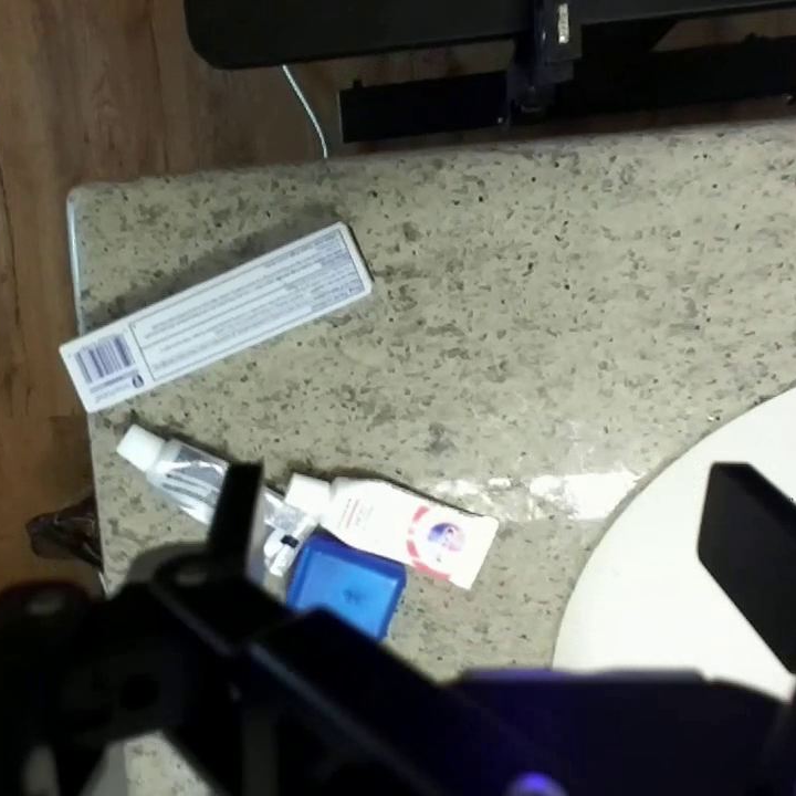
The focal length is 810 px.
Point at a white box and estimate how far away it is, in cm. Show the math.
Location: (304, 280)
Endpoints: (73, 383), (360, 256)
Apparent size = sqrt((360 - 73)^2 + (383 - 256)^2) = 314 px
Real size ≈ 14.4 cm
Depth = focal length * real size / apparent size = 810 * 14.4 / 314 = 37.1 cm
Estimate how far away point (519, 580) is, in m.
0.391
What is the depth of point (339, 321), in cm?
38.3
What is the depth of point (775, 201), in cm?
35.3
